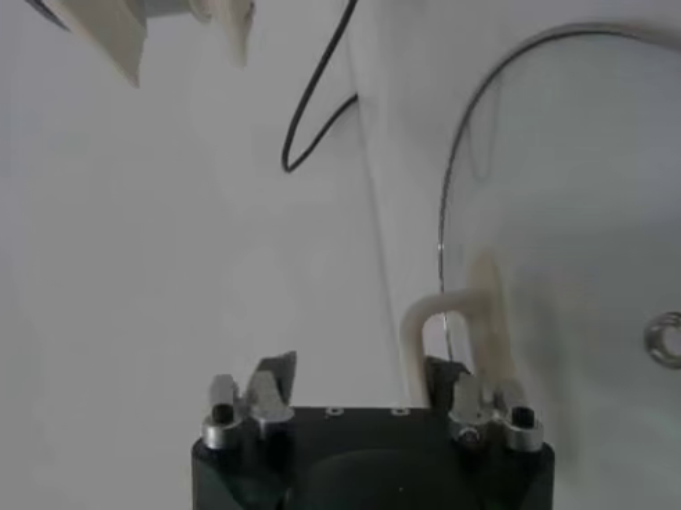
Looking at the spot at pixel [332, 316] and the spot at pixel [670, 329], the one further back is the spot at pixel [332, 316].
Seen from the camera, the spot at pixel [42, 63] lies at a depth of 0.524 metres.
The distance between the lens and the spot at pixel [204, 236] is 0.550 metres.
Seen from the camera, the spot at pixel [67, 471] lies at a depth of 0.531 metres.
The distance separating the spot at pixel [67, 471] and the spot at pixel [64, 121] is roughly 0.414 metres.
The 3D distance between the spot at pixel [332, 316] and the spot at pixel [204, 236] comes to 0.184 metres.
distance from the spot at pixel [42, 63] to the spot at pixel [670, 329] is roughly 0.641 metres
